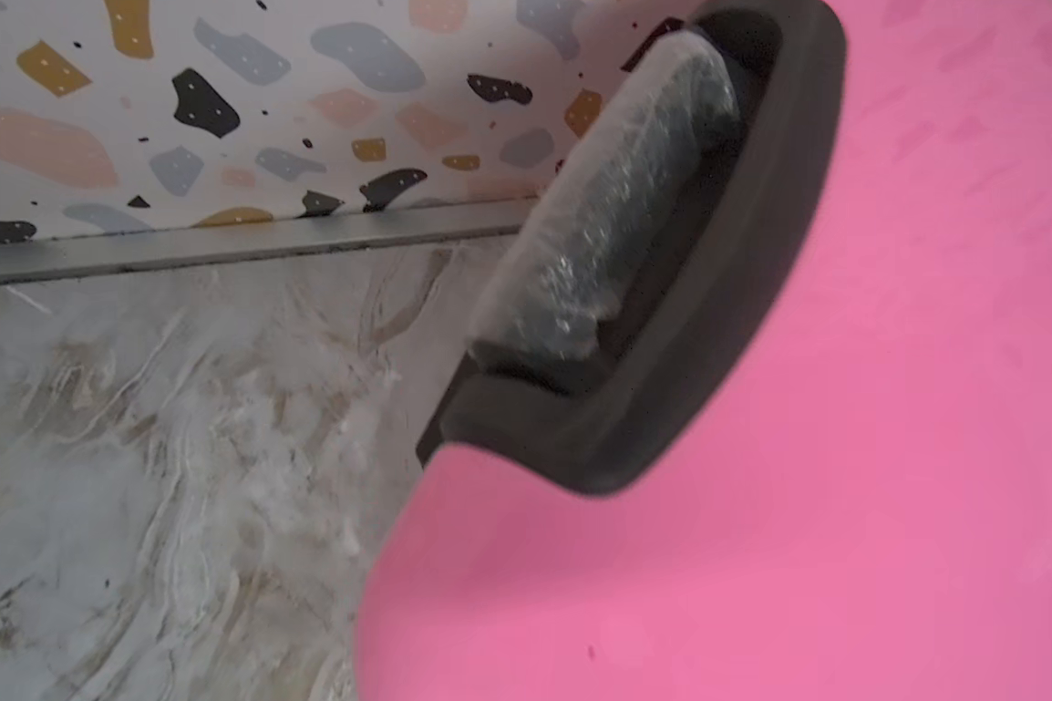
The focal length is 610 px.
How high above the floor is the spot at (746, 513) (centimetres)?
Approximately 23.0 centimetres.
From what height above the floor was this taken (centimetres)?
Approximately 38.7 centimetres.
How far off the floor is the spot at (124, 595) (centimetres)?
Approximately 0.0 centimetres.
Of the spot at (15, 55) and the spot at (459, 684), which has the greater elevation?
The spot at (459, 684).
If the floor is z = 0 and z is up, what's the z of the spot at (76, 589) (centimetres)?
Approximately 0.0 centimetres.
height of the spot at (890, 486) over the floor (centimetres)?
Approximately 23.2 centimetres.
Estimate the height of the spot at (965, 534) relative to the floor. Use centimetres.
Approximately 23.1 centimetres.
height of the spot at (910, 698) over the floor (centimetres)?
Approximately 22.5 centimetres.
